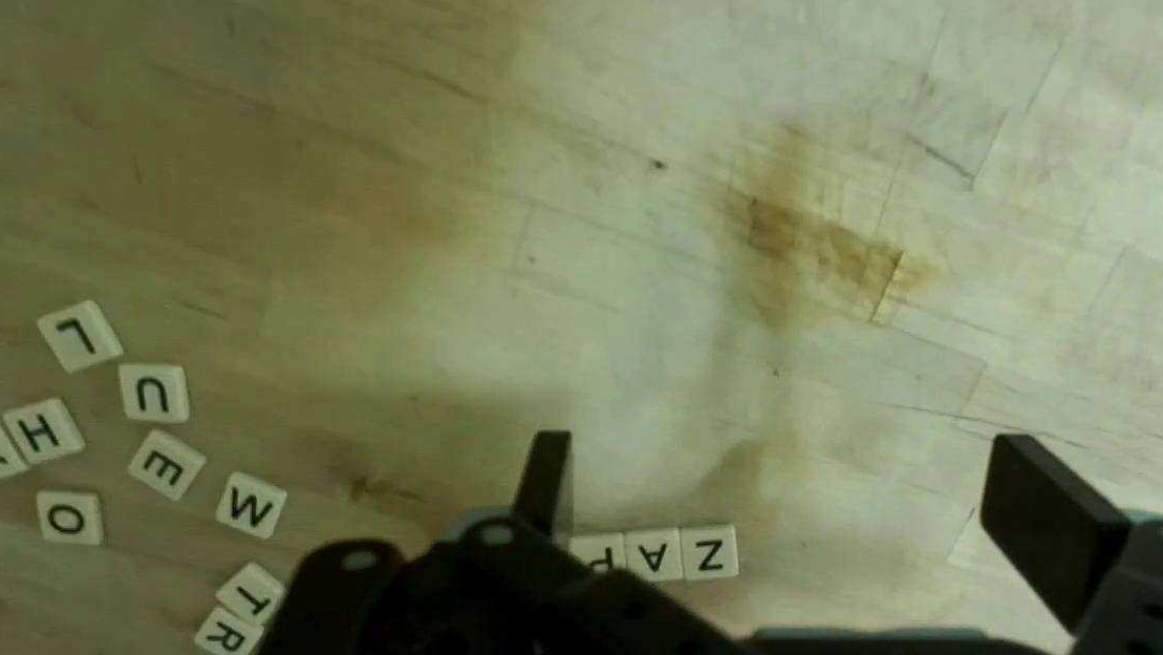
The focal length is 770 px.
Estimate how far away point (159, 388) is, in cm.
24.4
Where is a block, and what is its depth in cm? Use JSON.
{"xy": [77, 332], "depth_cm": 23.8}
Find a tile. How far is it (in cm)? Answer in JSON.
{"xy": [156, 402], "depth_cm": 24.5}
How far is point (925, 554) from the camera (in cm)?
26.5
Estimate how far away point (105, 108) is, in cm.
22.1
